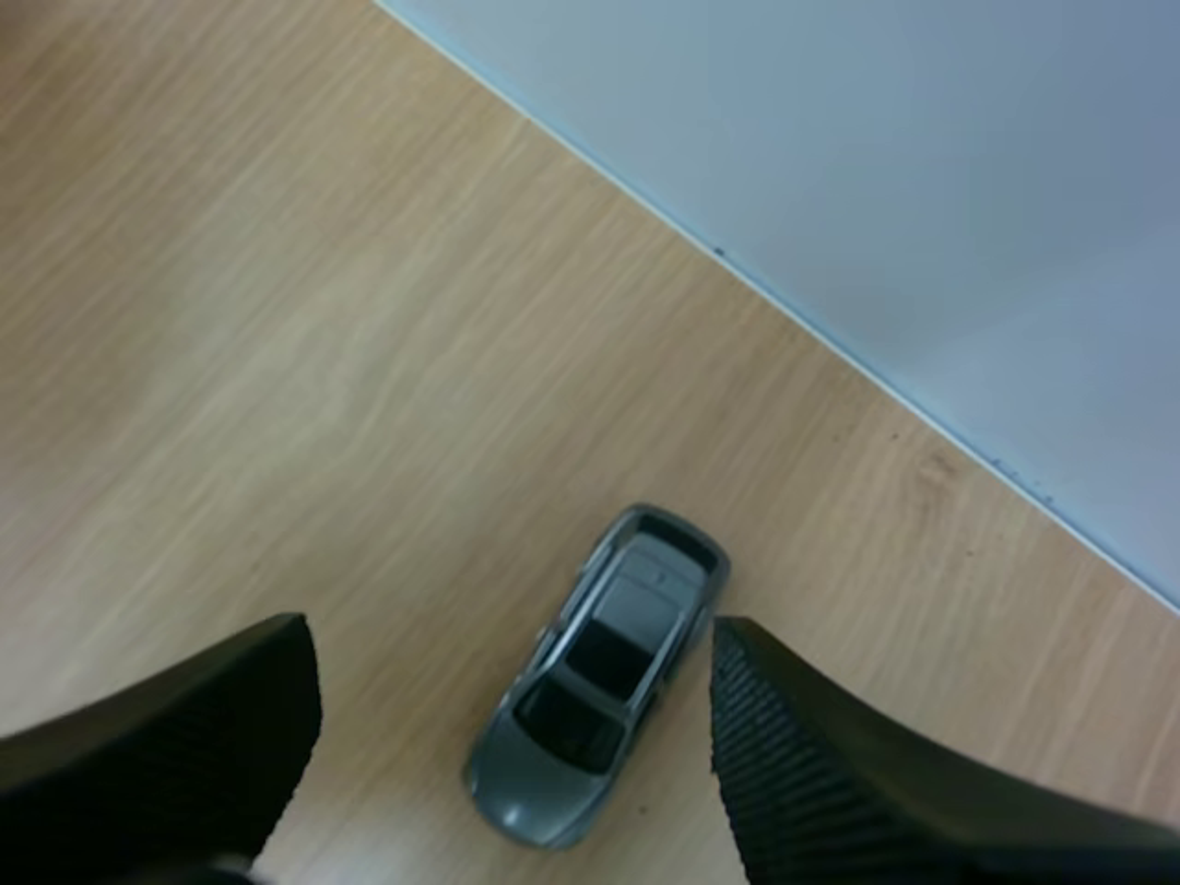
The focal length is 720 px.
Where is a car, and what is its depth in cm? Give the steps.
Pixel: (555, 745)
Edges: (504, 833), (687, 523)
Apparent size = √((687 − 504)² + (833 − 523)²) = 360 px
Physical size ≈ 6.7 cm
Depth = focal length × physical size / apparent size = 720 × 6.7 / 360 = 13.4 cm
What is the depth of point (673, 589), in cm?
13.4
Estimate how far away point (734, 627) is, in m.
0.111
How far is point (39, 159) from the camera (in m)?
0.163
